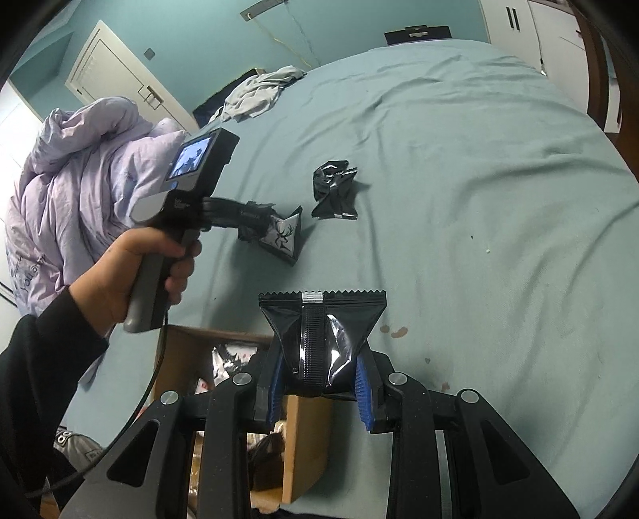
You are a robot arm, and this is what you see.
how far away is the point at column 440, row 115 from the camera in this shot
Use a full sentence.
In camera coordinates, the point at column 440, row 115 has a depth of 0.301 m.
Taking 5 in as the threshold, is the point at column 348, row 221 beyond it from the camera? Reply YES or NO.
YES.
